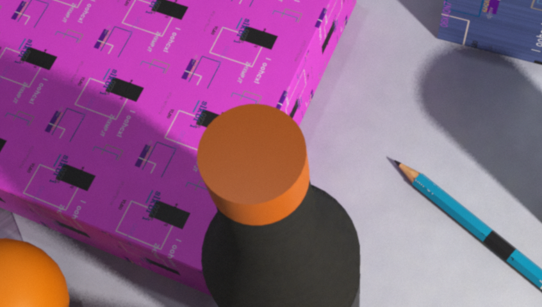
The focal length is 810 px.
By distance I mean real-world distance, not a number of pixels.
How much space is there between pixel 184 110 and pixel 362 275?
0.13 metres

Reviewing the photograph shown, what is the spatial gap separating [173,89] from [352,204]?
119mm

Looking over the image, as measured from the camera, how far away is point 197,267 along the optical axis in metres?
0.39

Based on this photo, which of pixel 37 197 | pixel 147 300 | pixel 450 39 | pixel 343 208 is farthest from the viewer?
pixel 450 39

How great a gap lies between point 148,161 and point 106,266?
7.6 cm

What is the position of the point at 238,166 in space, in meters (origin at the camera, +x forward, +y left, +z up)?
(0.220, 0.009, -0.004)

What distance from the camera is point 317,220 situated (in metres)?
0.27

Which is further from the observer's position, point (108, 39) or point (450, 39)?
point (450, 39)

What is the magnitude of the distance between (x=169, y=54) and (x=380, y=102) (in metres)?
0.13

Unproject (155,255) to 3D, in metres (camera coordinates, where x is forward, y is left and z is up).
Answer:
(0.405, 0.058, -0.051)

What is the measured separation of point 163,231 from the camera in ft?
1.32

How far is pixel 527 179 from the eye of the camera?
45.4 cm

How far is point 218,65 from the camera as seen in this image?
1.439ft

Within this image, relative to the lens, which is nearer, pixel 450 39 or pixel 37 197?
pixel 37 197

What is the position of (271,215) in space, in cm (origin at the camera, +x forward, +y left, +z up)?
(22.5, 0.0, -1.7)

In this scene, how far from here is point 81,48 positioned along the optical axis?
1.481ft

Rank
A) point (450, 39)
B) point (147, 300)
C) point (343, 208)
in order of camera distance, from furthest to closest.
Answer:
1. point (450, 39)
2. point (147, 300)
3. point (343, 208)

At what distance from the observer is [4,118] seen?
1.437 ft

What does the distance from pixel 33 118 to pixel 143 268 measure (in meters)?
0.10

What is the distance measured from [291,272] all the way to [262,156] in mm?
62

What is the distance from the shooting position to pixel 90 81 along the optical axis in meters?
0.44

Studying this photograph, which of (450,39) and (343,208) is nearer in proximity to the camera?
(343,208)

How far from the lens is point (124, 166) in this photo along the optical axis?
0.42 metres
